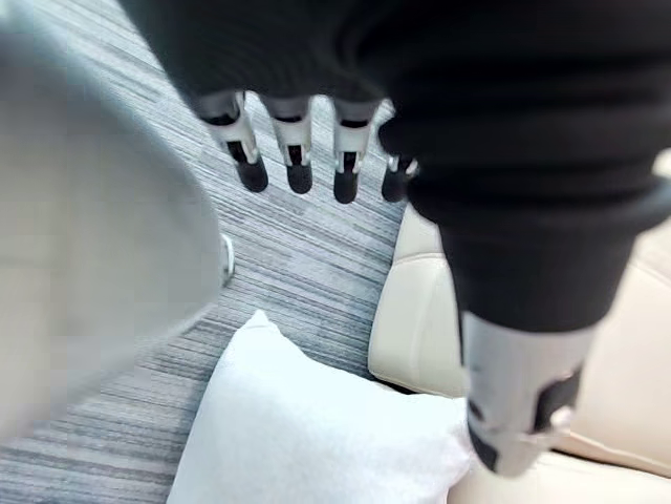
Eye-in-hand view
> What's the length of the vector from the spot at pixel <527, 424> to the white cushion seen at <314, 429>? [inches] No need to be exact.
About 9 in.
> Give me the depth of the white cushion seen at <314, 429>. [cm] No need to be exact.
About 28 cm.
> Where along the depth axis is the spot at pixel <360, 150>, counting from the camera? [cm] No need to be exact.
About 11 cm.
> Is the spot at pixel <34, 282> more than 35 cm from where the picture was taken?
No.
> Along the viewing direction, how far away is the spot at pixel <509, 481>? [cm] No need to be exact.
About 27 cm.
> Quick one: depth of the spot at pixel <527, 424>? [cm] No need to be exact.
About 8 cm.
